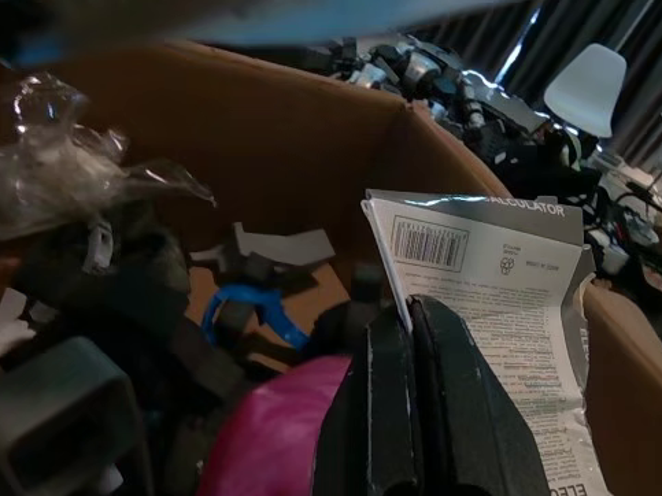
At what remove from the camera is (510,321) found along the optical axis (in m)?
0.140

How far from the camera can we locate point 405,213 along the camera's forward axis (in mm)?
131

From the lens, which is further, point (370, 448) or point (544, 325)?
point (544, 325)

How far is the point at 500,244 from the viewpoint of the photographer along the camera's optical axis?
13.8 cm

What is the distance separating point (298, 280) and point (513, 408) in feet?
1.313

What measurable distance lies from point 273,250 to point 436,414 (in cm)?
38.3

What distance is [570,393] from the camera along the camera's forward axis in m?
0.145

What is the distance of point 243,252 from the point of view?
43.4 cm

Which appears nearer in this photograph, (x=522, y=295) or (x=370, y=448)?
(x=370, y=448)

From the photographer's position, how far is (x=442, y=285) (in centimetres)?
13.1

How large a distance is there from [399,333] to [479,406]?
25mm

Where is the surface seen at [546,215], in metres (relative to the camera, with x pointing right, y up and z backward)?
(0.059, 0.009, -0.149)

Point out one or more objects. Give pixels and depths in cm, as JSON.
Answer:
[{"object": "silver packet", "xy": [499, 285], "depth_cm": 13.8}]

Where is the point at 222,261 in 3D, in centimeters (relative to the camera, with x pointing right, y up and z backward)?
(-8.4, -1.0, -44.0)

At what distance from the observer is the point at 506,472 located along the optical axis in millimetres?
68

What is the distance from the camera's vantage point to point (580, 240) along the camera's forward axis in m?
0.155

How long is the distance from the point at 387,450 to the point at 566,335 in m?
0.098
